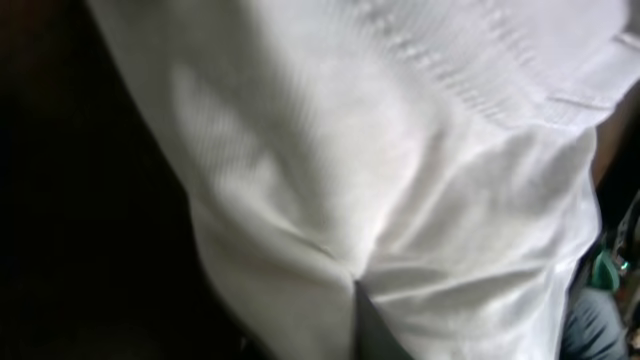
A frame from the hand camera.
Q1. i need the depth for pixel (373, 339)
A: 3.3 cm B: 6.0 cm C: 11.1 cm
A1. B

Q2. What is the depth value of pixel (50, 111)?
A: 32.7 cm B: 18.2 cm C: 5.7 cm D: 10.2 cm
A2. C

Q3. Give me the depth of pixel (40, 298).
A: 6.1 cm B: 3.4 cm
A3. A

Q4. Depth of pixel (65, 335) from the viewer?
A: 6.6 cm B: 4.3 cm
A4. A

